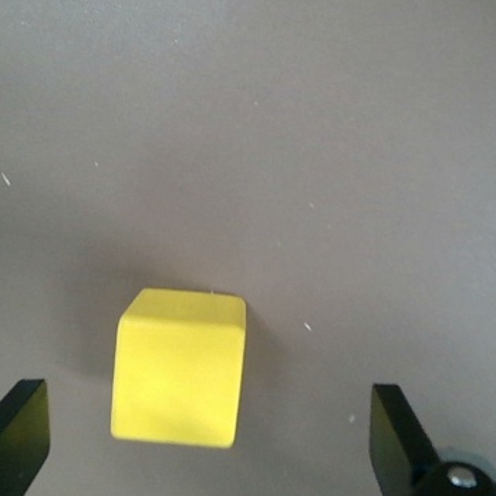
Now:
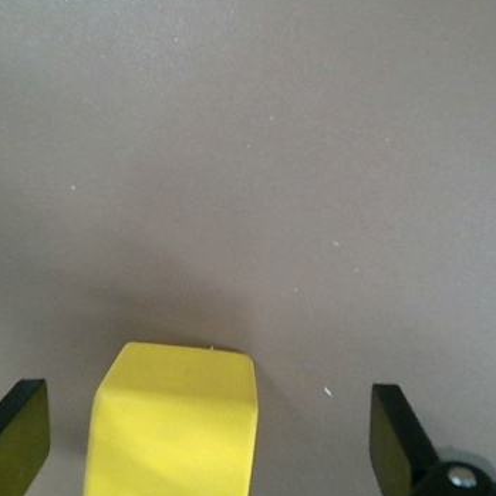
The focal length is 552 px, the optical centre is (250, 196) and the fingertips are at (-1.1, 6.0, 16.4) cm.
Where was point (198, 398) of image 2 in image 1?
[198, 323]
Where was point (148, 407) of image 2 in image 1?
[159, 329]
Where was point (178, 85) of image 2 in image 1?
[179, 79]
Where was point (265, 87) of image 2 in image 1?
[250, 78]
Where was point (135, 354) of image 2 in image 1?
[149, 296]
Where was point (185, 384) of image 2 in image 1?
[189, 314]
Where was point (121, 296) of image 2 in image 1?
[137, 251]
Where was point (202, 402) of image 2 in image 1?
[201, 326]
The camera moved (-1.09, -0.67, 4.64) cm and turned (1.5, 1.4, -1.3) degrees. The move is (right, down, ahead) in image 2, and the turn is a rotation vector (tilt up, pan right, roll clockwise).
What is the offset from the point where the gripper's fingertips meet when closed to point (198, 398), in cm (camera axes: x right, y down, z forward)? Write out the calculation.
Match in image 1: (198, 323)
Lens distortion: small
With the camera's turn undone = (198, 323) rotated by (-1.5, -1.4, 1.3) degrees = (181, 337)
Disparity in y = 337 - 398 = -61 px
Pixels from centre = 337 - 196 = 141 px
Depth = (focal length * move down - pixels from centre * move ahead) / disparity = (552 * (-0.67) - 141 * 4.64) / (-61) = (-369.84 - 654.24) / (-61) = -1024.08 / (-61) = 16.8 cm
Right of the camera = (x - centre x) * depth / focal length = (198 - 250) * 16.8 / 552 = -1.6 cm
Down from the camera = (y - centre y) * depth / focal length = (398 - 196) * 16.8 / 552 = 6.1 cm
Offset = (right, down, depth) - fingertips = (-1.6, 6.1, 16.8) - (-1.1, 6.0, 16.4) = (-0.5, 0.1, 0.4) cm
Is that point where the fingertips would close? yes
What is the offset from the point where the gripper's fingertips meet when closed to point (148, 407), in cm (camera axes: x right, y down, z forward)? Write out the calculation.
Match in image 1: (159, 329)
Lens distortion: small
With the camera's turn undone = (159, 329) rotated by (-1.5, -1.4, 1.3) degrees = (141, 343)
Disparity in y = 343 - 407 = -64 px
Pixels from centre = 343 - 196 = 147 px
Depth = (focal length * move down - pixels from centre * move ahead) / disparity = (552 * (-0.67) - 147 * 4.64) / (-64) = (-369.84 - 682.08) / (-64) = -1051.92 / (-64) = 16.4 cm
Right of the camera = (x - centre x) * depth / focal length = (148 - 250) * 16.4 / 552 = -3.0 cm
Down from the camera = (y - centre y) * depth / focal length = (407 - 196) * 16.4 / 552 = 6.3 cm
Offset = (right, down, depth) - fingertips = (-3.0, 6.3, 16.4) - (-1.1, 6.0, 16.4) = (-1.9, 0.3, 0.0) cm
Is that point where the fingertips would close? yes
